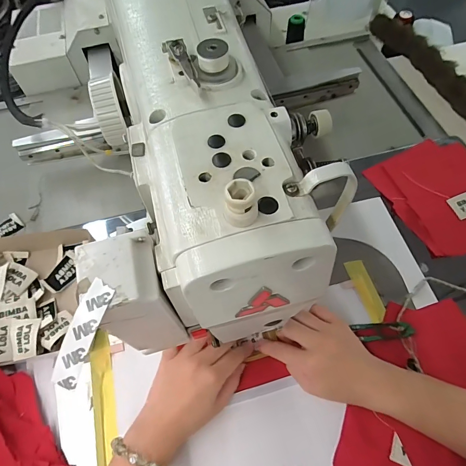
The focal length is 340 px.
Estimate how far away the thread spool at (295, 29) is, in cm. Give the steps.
Opposite edges: (297, 13), (294, 43)
Physical size ~ 6.8 cm
Apparent size = sqrt((297 - 294)**2 + (43 - 13)**2) = 30 px
Distance from the camera = focal length * physical size / apparent size = 340 * 6.8 / 30 = 77.1 cm
